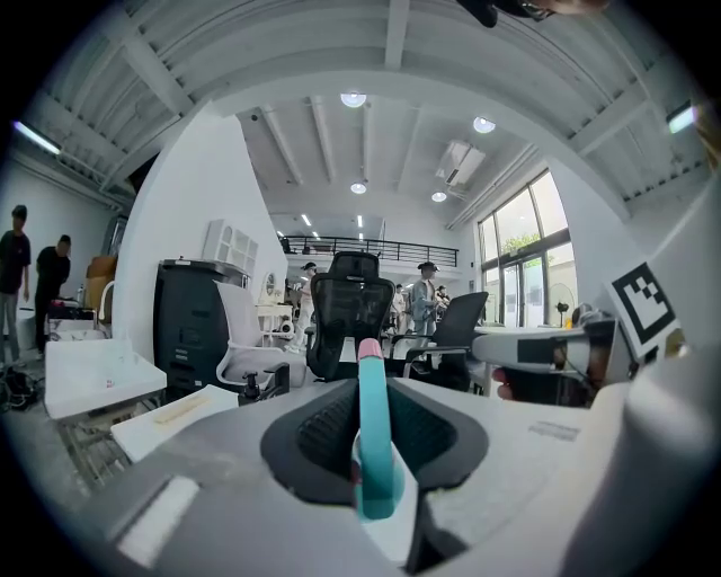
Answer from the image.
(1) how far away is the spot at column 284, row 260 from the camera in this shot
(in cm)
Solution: 438 centimeters
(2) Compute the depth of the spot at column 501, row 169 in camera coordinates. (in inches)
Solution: 111 inches
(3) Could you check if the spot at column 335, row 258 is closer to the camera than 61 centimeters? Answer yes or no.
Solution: no
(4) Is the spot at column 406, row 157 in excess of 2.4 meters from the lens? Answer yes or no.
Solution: yes
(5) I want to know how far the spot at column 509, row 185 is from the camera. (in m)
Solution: 3.01 meters
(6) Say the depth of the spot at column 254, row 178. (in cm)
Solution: 259 centimeters
